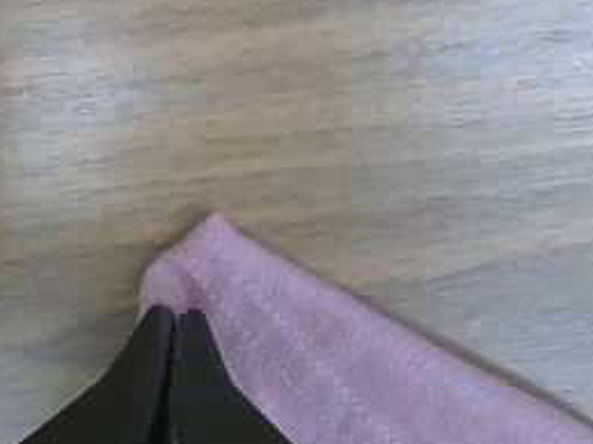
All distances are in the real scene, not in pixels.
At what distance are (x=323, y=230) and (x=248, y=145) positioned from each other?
0.063 ft

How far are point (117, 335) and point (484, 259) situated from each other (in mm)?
64

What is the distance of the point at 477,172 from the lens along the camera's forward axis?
15.4 centimetres

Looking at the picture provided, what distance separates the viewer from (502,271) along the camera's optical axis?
0.158m

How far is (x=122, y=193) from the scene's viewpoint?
14.9 centimetres

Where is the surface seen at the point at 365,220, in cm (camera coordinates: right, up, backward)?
(1.1, 0.0, -15.4)

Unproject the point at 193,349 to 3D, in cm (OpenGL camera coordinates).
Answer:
(-1.4, -1.7, -12.1)

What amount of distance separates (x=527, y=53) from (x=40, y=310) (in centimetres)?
9.2

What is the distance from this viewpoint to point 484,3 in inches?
5.87

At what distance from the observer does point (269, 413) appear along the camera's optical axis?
0.514 ft

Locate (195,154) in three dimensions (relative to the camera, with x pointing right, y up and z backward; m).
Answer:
(-0.017, 0.011, -0.149)

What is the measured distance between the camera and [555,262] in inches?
6.24

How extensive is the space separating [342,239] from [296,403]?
1.17 inches

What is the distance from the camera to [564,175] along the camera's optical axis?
6.14 inches

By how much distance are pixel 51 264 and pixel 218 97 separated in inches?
1.58

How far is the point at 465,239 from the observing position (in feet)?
0.513

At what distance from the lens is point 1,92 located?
144mm

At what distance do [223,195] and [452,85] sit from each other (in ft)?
0.138
